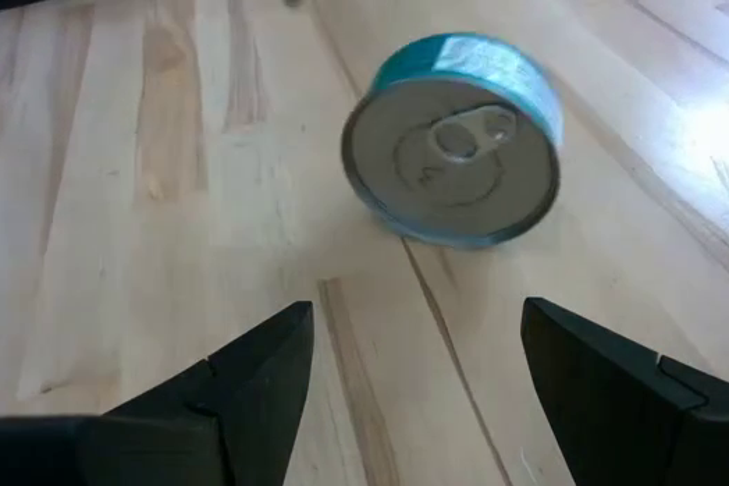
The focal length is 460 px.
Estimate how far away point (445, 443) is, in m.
0.159
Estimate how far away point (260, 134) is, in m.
0.275
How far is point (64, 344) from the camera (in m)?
0.199
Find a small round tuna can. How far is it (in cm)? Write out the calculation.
Position in the image: (452, 131)
Edges: (342, 140), (561, 140)
Apparent size = 561 - 342 = 219 px
True size: about 8.0 cm
Depth = focal length * true size / apparent size = 460 * 8.0 / 219 = 16.8 cm
